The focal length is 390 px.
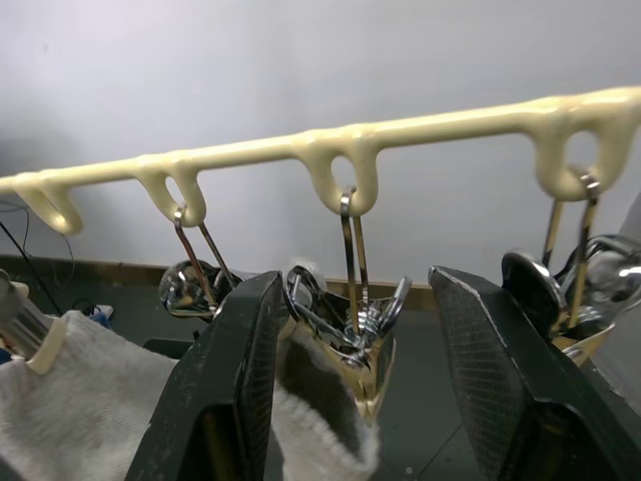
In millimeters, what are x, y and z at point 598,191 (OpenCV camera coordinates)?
(65, -11, 92)

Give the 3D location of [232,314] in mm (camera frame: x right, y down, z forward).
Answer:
(-18, 15, 78)

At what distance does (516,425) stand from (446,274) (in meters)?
0.04

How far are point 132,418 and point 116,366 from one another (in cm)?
2.7

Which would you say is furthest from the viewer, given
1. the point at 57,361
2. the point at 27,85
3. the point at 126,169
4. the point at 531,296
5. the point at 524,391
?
the point at 27,85

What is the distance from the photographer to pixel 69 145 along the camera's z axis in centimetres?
86.5

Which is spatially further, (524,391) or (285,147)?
(285,147)

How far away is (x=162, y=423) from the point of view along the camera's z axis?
0.06m

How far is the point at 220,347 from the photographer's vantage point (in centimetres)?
7.0

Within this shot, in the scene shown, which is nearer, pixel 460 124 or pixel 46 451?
pixel 460 124

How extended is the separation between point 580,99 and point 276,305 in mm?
82

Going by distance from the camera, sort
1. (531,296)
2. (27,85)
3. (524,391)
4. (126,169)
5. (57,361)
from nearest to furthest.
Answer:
1. (524,391)
2. (531,296)
3. (126,169)
4. (57,361)
5. (27,85)

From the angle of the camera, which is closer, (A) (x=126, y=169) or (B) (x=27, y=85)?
(A) (x=126, y=169)

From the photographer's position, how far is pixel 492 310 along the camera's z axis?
0.07 metres

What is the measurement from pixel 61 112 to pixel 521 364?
1012 mm

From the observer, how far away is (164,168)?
0.11 meters

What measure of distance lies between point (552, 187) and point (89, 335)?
0.20 metres

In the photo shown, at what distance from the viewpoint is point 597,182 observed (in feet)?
0.30

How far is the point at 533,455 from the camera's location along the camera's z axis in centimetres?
6.2

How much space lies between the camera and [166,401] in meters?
0.06

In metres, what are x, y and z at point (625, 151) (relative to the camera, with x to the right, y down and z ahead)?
(0.065, -0.019, 0.083)

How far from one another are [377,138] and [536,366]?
0.194 feet

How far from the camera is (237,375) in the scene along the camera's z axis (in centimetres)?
6.4
